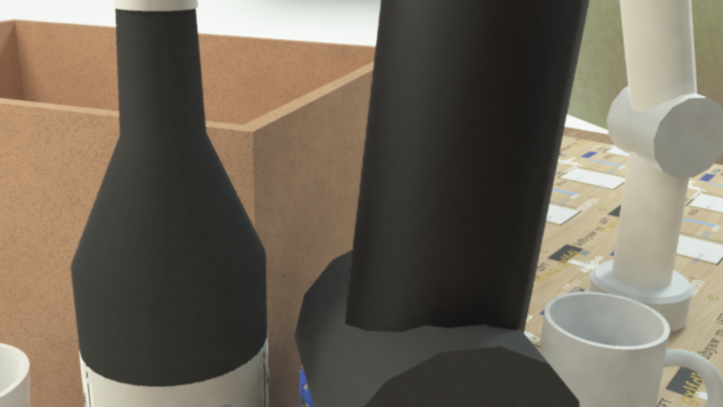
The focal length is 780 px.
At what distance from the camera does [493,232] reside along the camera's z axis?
0.824ft

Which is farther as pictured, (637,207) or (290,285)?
(637,207)

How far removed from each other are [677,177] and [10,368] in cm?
48.3

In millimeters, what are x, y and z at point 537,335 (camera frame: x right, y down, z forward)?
(145, 109, 642)

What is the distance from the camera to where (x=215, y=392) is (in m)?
0.299

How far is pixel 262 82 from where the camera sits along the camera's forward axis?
0.681m

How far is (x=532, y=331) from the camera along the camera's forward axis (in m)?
0.648

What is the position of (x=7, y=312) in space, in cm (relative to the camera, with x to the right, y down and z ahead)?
(-20.8, 6.4, 45.9)

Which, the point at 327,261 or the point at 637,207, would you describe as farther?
the point at 637,207

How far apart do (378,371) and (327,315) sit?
0.058m

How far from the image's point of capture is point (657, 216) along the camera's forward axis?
0.628m

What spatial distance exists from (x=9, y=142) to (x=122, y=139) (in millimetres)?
166

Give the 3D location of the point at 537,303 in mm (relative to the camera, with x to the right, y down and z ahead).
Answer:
(157, 89, 698)

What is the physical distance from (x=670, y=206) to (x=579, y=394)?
0.244 m

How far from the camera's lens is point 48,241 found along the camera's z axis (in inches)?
17.01

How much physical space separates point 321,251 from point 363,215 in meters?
0.219

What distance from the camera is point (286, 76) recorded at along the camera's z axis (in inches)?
26.45

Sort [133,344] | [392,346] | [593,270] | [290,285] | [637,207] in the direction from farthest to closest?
[593,270], [637,207], [290,285], [133,344], [392,346]

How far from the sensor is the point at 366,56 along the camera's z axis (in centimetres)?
64.3

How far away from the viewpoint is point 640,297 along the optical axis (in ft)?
2.090

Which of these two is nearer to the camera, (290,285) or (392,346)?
(392,346)

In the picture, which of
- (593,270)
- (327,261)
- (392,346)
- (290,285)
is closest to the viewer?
(392,346)

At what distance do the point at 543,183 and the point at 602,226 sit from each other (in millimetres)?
664
